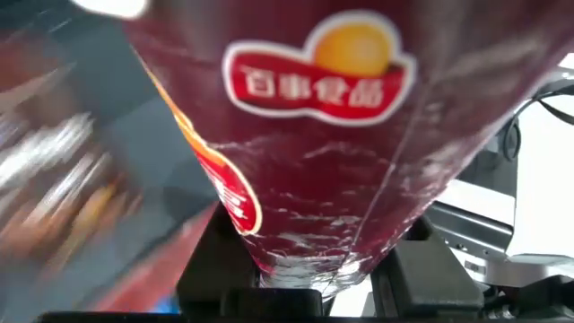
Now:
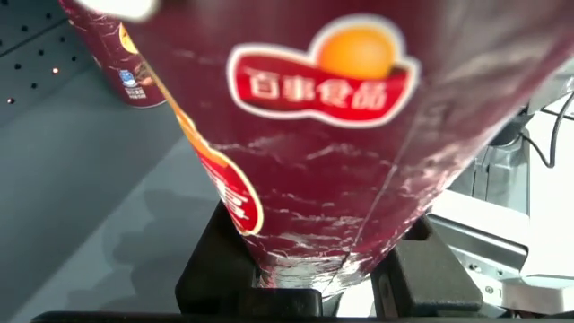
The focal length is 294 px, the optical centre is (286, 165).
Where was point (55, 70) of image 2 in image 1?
out of view
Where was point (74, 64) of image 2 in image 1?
out of view
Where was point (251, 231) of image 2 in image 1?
on the gripper
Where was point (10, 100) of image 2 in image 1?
out of view
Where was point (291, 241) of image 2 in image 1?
on the gripper
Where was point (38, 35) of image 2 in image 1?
out of view
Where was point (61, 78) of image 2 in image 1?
out of view
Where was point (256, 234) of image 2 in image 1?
on the gripper
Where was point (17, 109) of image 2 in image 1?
out of view
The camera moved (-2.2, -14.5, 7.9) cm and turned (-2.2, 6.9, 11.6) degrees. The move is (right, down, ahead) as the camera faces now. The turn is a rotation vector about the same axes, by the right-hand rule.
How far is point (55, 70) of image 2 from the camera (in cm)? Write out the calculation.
Match in image 1: out of view, so can't triangulate
Depth by eye ~ 31.4 cm
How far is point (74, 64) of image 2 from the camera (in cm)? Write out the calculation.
Match in image 1: out of view, so can't triangulate
Depth by eye ~ 32.7 cm
